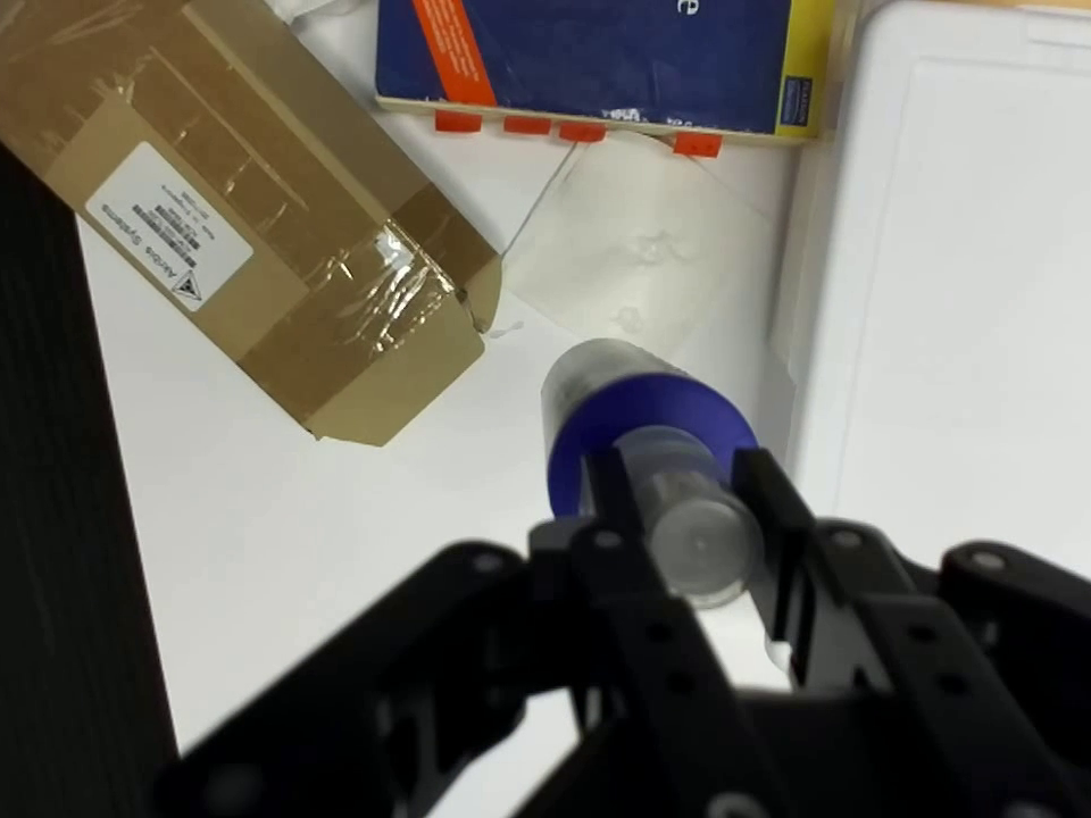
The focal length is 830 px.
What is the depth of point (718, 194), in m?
0.50
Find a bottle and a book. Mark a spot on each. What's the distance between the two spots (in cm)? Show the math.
Bottle: at (636, 402), depth ≈ 18.8 cm
Book: at (604, 59), depth ≈ 44.0 cm
Offset in the image plane ≈ 18.4 cm
Depth offset = 44.0 − 18.8 = 25.2 cm
Distance = √(offset in the image plane² + depth offset²) = √(18.4² + 25.2²) = 31.2 cm
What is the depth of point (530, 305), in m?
0.51
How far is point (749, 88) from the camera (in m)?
0.45
